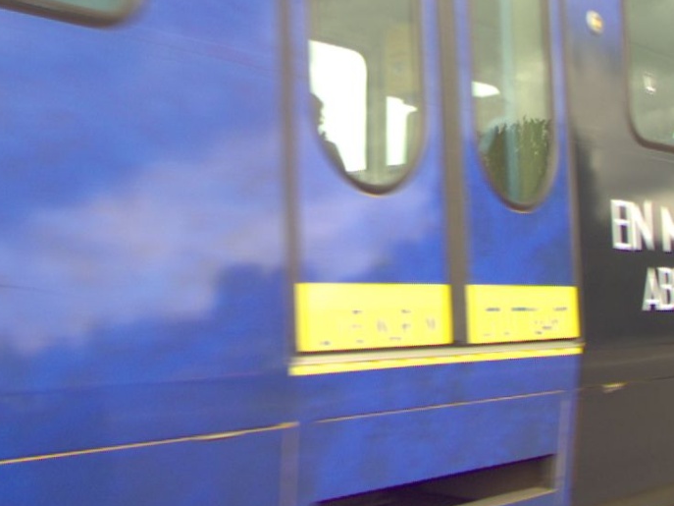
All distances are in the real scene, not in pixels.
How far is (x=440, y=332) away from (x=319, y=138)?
730mm

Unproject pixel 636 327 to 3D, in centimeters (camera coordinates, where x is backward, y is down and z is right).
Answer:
(-386, 28, 111)

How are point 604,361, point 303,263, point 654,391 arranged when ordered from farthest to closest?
point 654,391 > point 604,361 > point 303,263

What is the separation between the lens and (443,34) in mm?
2993

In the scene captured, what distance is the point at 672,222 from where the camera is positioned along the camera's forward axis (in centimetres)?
405

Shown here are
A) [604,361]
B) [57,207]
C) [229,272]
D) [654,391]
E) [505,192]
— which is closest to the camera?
[57,207]

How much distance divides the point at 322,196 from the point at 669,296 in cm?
197

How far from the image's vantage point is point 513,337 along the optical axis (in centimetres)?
327

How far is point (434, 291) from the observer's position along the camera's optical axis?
2.94 m

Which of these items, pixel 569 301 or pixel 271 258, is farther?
pixel 569 301

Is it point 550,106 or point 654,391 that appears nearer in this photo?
point 550,106

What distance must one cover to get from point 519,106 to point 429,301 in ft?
3.42

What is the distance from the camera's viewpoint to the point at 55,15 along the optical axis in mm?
2059

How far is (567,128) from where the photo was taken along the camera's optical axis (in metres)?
3.55

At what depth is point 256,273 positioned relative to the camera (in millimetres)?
2409

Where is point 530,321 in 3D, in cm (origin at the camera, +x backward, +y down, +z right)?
(-332, 22, 62)

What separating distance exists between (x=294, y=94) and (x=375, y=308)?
0.63 m

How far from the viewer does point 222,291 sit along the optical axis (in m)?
2.36

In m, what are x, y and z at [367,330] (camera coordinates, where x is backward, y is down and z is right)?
(-2.77, 0.21, 0.08)

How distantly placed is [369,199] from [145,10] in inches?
34.4

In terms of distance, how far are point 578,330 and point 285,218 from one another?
54.0 inches

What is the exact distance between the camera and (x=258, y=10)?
2510 mm
